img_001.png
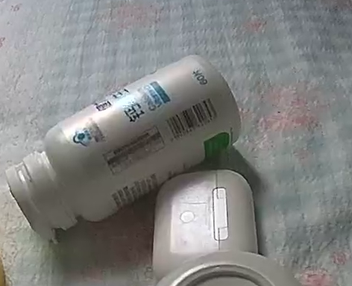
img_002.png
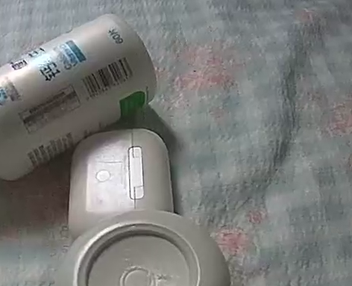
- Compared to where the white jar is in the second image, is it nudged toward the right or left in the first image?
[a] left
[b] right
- b
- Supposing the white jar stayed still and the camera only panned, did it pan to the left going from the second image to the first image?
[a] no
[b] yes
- b
